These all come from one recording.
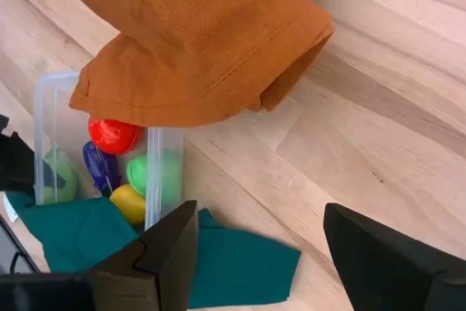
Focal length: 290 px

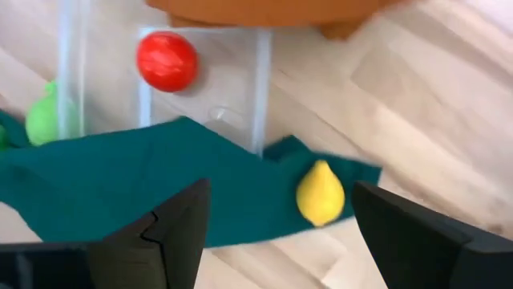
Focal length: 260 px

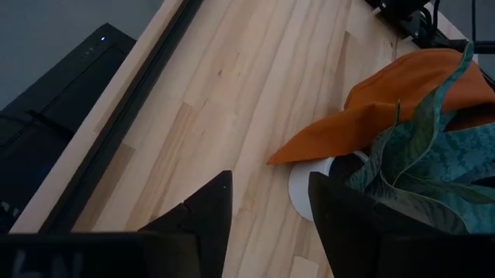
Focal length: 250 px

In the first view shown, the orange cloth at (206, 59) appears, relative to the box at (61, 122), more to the right.
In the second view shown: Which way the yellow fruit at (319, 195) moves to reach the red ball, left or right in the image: left.
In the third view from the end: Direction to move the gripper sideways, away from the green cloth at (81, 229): right.
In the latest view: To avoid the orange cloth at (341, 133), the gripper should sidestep left.
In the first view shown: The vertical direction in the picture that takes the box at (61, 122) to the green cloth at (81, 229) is down.
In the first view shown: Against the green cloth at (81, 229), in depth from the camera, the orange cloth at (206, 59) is closer.
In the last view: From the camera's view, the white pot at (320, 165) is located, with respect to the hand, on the right.
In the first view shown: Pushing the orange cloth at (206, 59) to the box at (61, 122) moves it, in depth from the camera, farther
